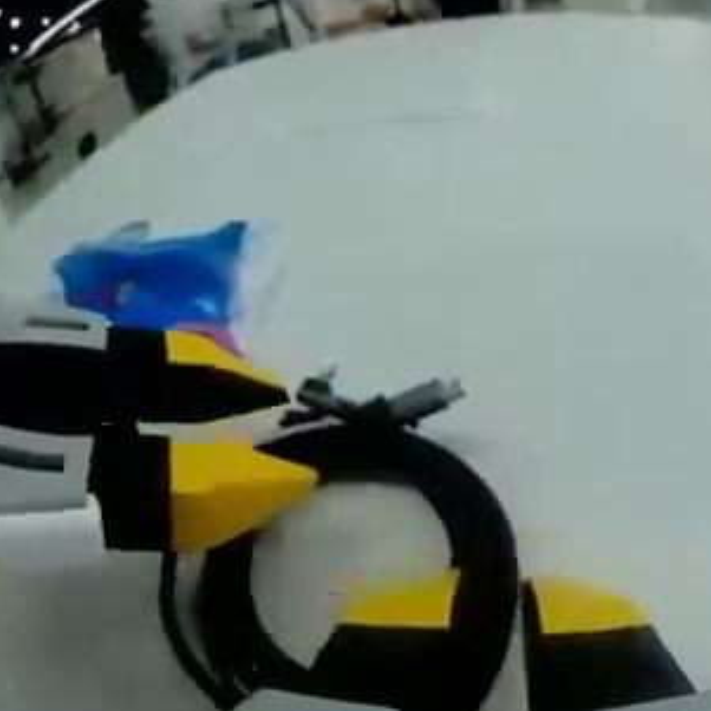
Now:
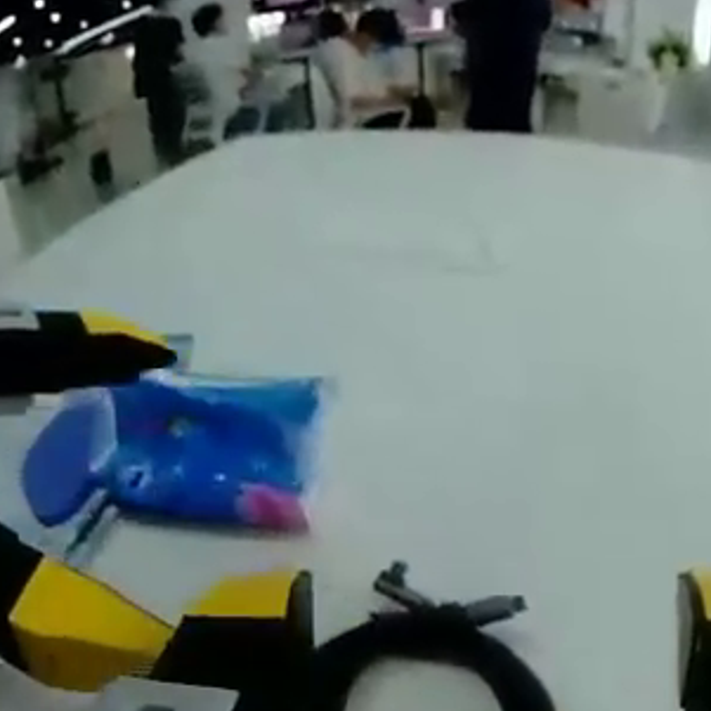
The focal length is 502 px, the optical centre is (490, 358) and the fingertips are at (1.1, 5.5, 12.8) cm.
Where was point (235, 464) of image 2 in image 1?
[172, 308]
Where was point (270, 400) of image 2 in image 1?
[202, 240]
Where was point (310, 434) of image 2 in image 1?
[240, 263]
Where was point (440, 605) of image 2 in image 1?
[363, 404]
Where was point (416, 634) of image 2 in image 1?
[343, 450]
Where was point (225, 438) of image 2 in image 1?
[167, 289]
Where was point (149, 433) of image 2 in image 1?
[101, 303]
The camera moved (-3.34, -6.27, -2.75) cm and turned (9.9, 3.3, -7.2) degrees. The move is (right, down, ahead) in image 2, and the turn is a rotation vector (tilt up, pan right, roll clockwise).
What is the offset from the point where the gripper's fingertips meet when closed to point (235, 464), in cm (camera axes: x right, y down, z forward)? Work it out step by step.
Match in image 1: (172, 308)
Lens distortion: too large to triangulate
Depth by eye: about 23.0 cm
Right of the camera: about -13.1 cm
Down from the camera: about 5.5 cm
From the fingertips = (right, down, depth) - fingertips = (-13.1, 5.5, 23.0) - (1.1, 5.5, 12.8) = (-14.2, 0.0, 10.2) cm
Between the fingers? no
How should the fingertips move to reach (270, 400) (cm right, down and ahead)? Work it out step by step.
Match in image 1: (202, 240)
Lens distortion: too large to triangulate
Depth by eye: about 24.6 cm
Right of the camera: about -11.6 cm
Down from the camera: about 2.2 cm
From the fingertips = (right, down, depth) - fingertips = (-11.6, 2.2, 24.6) - (1.1, 5.5, 12.8) = (-12.7, -3.3, 11.8) cm
Between the fingers? no
